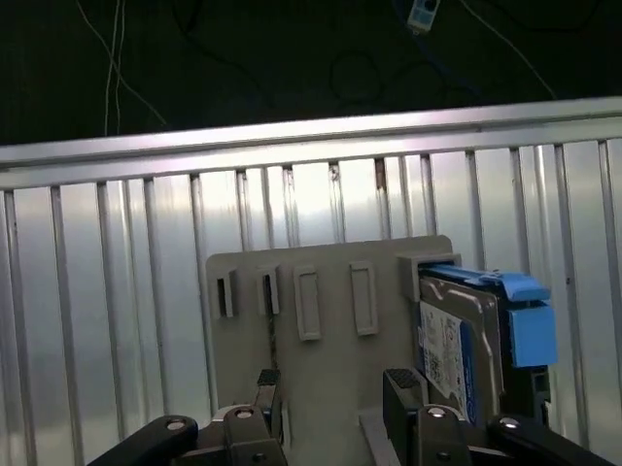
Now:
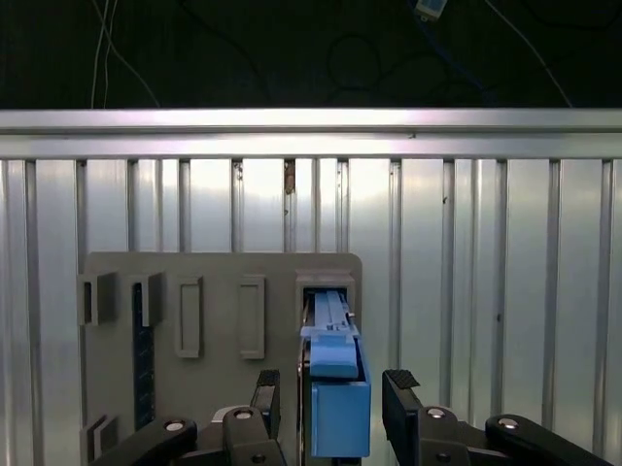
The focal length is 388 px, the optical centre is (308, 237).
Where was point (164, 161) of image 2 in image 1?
[269, 169]
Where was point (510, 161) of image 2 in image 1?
[565, 145]
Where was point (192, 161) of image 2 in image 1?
[294, 167]
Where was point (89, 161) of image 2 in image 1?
[202, 174]
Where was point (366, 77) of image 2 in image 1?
[368, 90]
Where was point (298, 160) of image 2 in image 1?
[387, 159]
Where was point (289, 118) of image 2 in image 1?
[375, 123]
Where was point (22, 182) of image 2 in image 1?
[142, 198]
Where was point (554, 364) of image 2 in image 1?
out of view
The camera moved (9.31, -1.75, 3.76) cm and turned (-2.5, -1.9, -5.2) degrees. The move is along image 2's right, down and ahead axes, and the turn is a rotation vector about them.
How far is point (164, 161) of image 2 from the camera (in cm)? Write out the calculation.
Same point in image 1: (269, 169)
Lens distortion: small
Corrected for the turn = (269, 169) rotated by (2.5, 1.9, 5.2) degrees = (289, 149)
Disparity in x = 289 − 164 = 125 px
Pixels from centre = 289 − 308 = -19 px
Depth = (focal length × move right − pixels from centre × move ahead) / disparity = (388 × 9.31 − (-19) × 3.76) / 125 = (3612.28 − (-71.44)) / 125 = 3683.72 / 125 = 29.5 cm
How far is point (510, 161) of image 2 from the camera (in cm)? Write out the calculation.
Same point in image 1: (565, 145)
Lens distortion: small
Corrected for the turn = (565, 145) rotated by (2.5, 1.9, 5.2) degrees = (595, 150)
Disparity in x = 595 − 510 = 85 px
Pixels from centre = 595 − 308 = 287 px
Depth = (focal length × move right − pixels from centre × move ahead) / disparity = (388 × 9.31 − 287 × 3.76) / 85 = (3612.28 − 1079.12) / 85 = 2533.16 / 85 = 29.8 cm
